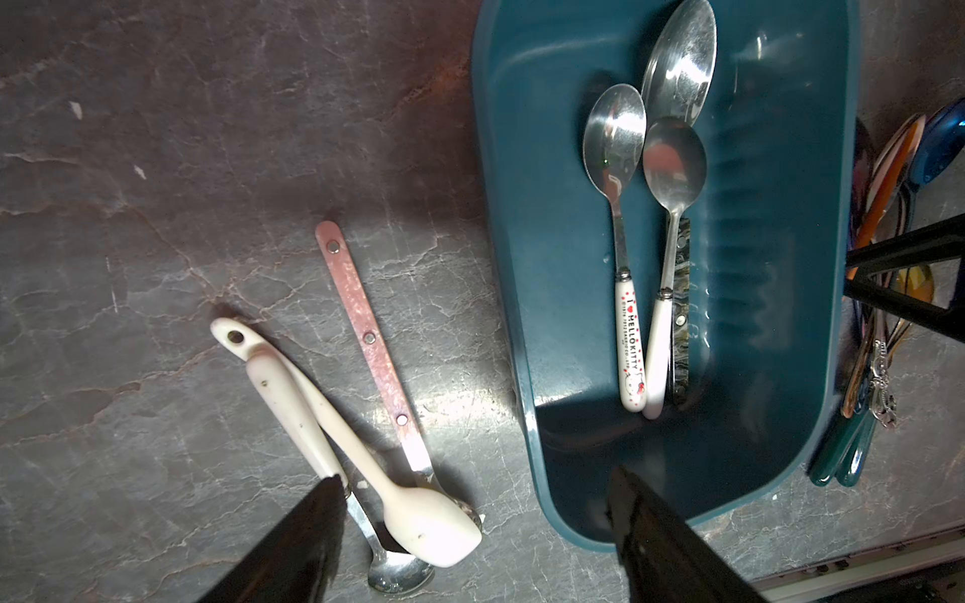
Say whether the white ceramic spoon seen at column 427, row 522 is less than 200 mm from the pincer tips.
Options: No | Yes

Yes

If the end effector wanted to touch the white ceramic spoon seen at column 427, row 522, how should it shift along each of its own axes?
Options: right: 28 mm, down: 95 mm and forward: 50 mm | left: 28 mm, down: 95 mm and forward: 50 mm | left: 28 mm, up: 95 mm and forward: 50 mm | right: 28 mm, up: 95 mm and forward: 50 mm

left: 28 mm, down: 95 mm and forward: 50 mm

